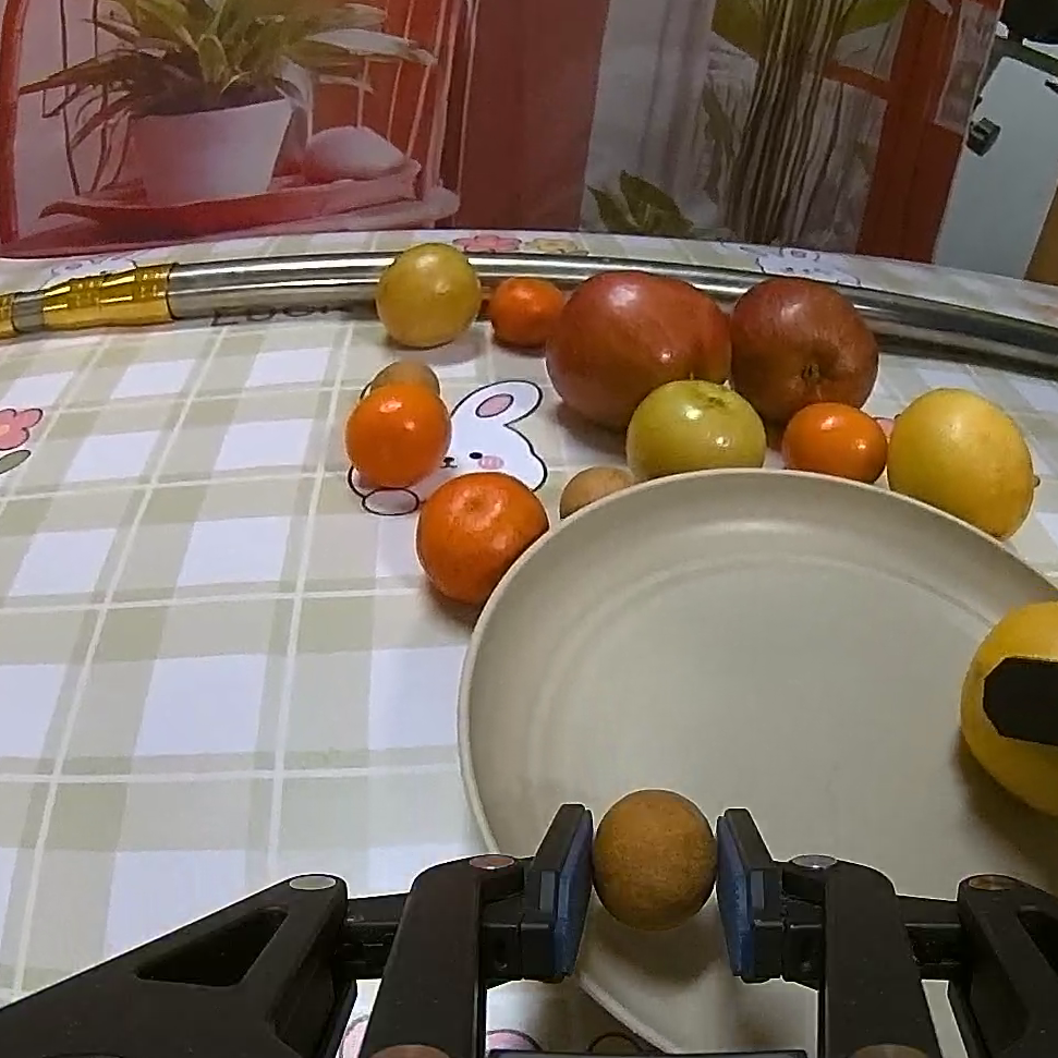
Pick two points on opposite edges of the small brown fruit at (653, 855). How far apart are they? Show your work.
Real size ≈ 2.6 cm
Edges: (653, 790), (653, 931)
Size in pixels = 931 − 790 = 141 px
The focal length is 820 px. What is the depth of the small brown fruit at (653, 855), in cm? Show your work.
Depth = focal length × real size / size in pixels = 820 × 2.6 / 141 = 15.1 cm
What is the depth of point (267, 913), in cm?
8.5
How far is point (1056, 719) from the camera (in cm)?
16.0
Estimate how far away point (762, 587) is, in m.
0.251
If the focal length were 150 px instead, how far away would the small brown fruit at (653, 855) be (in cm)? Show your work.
Depth = focal length × real size / size in pixels = 150 × 2.6 / 141 = 2.8 cm
